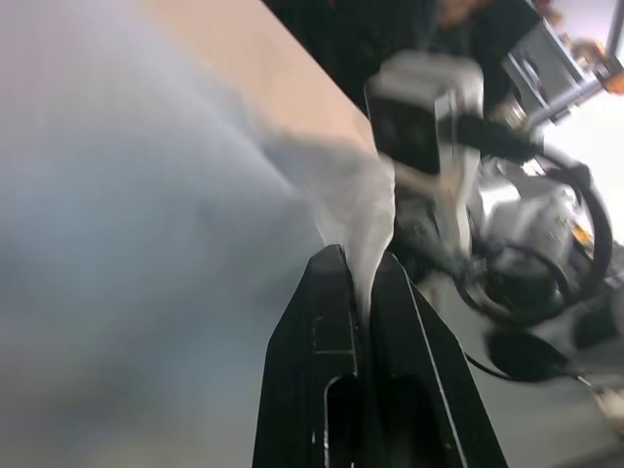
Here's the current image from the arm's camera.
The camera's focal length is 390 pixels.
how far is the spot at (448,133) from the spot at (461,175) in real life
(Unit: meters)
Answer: Approximately 0.023 m
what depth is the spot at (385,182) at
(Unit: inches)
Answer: Approximately 4.8 in
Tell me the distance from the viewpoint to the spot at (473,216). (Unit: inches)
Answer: Approximately 8.9 in
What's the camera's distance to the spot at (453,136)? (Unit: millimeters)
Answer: Approximately 153 mm
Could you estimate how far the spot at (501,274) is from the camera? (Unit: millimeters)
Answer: Approximately 249 mm
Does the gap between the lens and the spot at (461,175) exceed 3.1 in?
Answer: Yes
